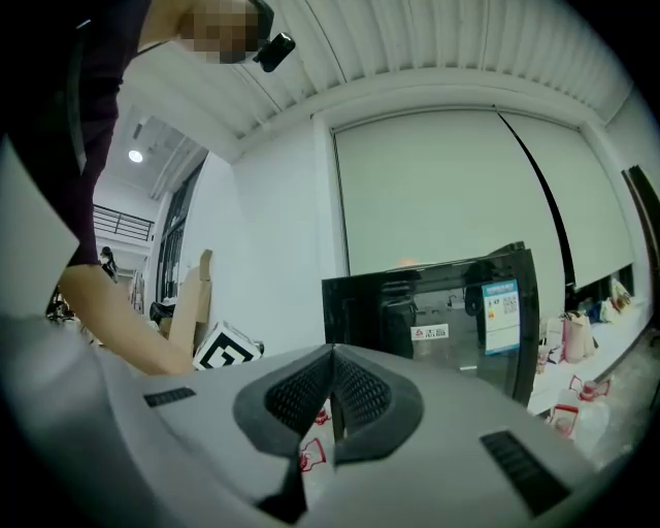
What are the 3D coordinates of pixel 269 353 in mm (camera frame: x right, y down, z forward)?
(-440, 608, 964)

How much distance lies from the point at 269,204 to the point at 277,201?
0.09 meters

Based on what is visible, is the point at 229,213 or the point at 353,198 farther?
the point at 229,213

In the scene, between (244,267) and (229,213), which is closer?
(244,267)

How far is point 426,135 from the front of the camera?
0.97 m

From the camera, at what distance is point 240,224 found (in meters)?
1.28

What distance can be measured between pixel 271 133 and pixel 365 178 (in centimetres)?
122.5

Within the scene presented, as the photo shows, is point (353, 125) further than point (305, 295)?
Yes

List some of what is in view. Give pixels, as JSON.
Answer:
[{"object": "fridge", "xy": [455, 308]}]

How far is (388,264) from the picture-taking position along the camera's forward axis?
947 millimetres

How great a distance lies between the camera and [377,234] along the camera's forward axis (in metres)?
1.00

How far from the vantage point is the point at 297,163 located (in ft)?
3.77

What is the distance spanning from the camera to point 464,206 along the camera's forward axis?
2.725ft

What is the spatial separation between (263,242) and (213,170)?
199.1 centimetres

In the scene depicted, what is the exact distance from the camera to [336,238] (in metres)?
0.94

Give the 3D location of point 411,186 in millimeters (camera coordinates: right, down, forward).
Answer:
(565, -572, 969)

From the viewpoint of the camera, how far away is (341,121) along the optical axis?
1.21 metres

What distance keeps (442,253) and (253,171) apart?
6.013ft
